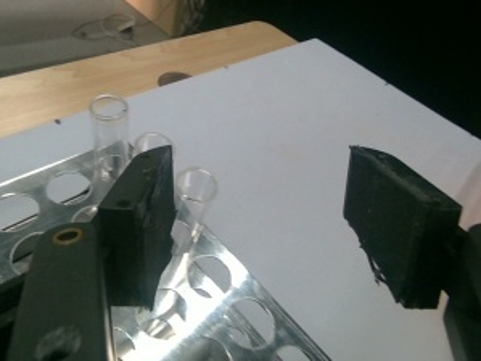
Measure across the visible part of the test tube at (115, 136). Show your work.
True span ≈ 1.3 cm
Endpoints: (94, 136), (127, 136)
Span in pixels = 127 - 94 = 33 px
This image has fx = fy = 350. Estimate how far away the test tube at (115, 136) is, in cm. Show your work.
Distance = focal length * true span / span in pixels = 350 * 1.3 / 33 = 13.8 cm
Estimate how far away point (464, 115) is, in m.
0.91
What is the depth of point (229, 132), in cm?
32.4
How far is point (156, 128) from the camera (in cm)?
30.6
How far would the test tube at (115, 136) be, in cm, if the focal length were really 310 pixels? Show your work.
Distance = focal length * true span / span in pixels = 310 * 1.3 / 33 = 12.2 cm
